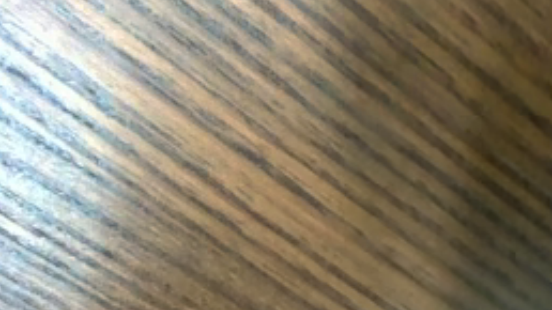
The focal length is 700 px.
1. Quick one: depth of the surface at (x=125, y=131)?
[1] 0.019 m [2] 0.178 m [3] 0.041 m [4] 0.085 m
4
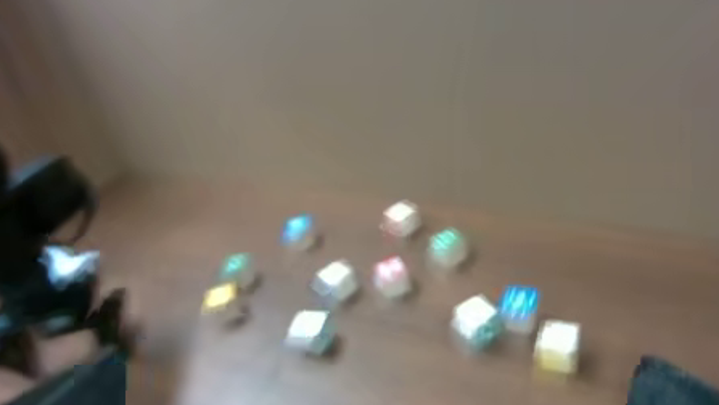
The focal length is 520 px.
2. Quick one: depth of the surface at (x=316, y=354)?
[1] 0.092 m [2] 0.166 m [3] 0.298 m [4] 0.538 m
4
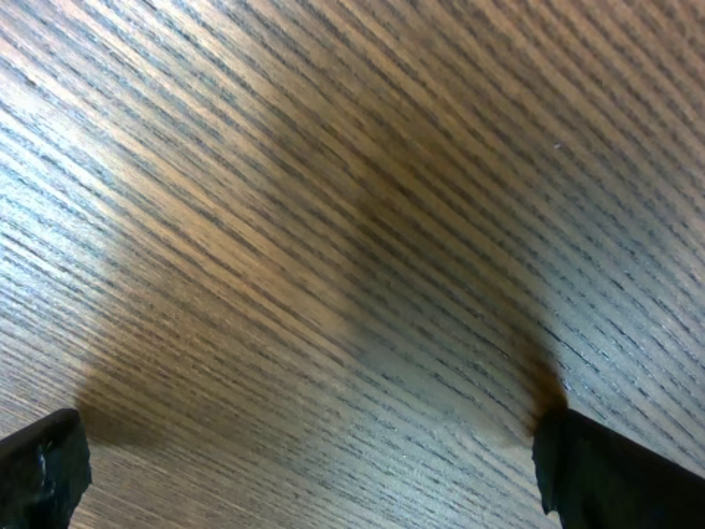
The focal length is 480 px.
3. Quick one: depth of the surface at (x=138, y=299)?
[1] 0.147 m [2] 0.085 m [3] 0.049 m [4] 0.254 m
2
